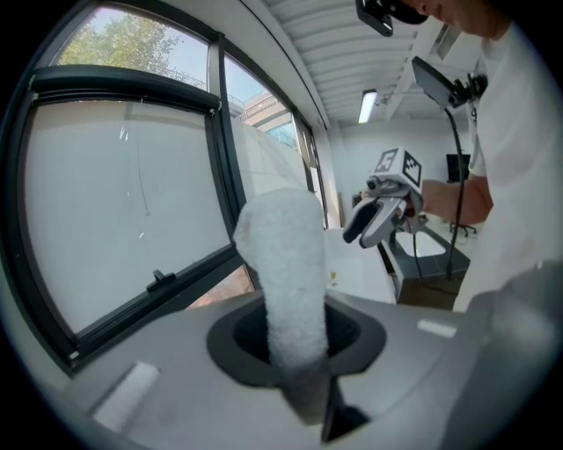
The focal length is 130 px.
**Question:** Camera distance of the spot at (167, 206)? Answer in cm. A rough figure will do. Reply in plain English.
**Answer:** 38 centimeters.

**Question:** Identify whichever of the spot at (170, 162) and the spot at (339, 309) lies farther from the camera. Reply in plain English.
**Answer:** The spot at (170, 162) sits farther back.

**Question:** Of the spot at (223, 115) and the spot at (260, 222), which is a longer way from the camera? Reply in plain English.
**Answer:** The spot at (223, 115) is further.

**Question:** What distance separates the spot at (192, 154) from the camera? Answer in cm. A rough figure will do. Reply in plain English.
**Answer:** 45 centimeters or so.

